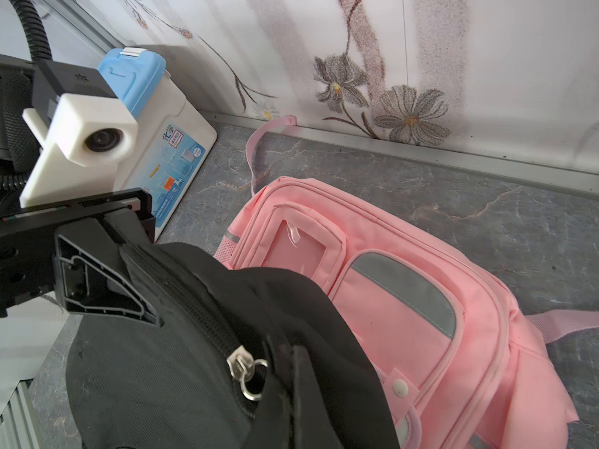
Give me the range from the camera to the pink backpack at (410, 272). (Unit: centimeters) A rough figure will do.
25

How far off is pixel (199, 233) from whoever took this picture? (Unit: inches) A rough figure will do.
19

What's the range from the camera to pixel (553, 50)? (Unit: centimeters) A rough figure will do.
21

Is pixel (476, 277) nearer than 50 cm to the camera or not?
yes

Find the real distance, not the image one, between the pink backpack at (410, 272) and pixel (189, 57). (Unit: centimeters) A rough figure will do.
51

